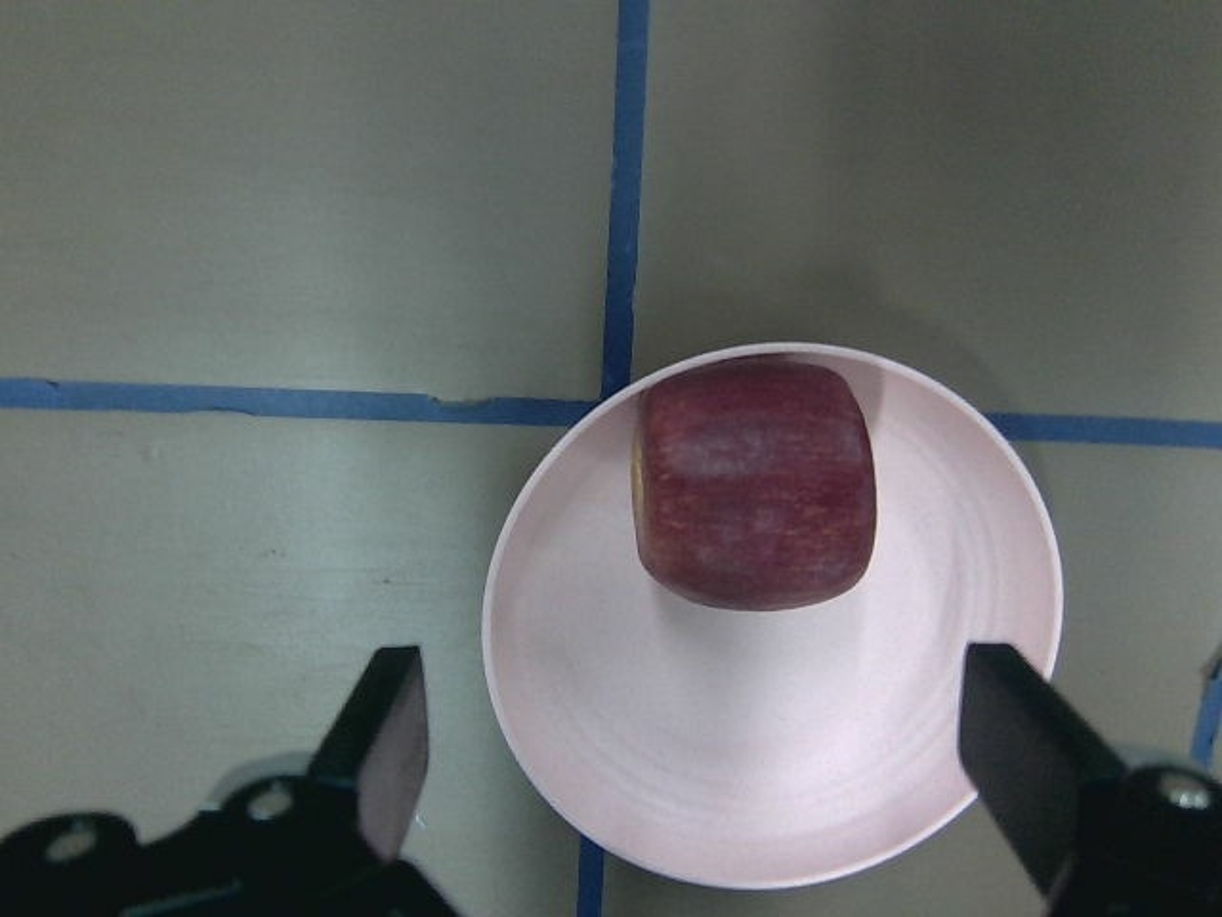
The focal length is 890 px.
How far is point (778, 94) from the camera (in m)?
0.285
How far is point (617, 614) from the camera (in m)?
0.317
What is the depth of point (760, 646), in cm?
32.4
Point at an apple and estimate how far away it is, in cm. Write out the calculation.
Location: (755, 486)
Edge pixels: (748, 357), (759, 611)
Size in pixels = √((759 - 748)² + (611 - 357)²) = 254 px
Physical size ≈ 7.3 cm
Depth = focal length · physical size / size in pixels = 890 · 7.3 / 254 = 25.6 cm
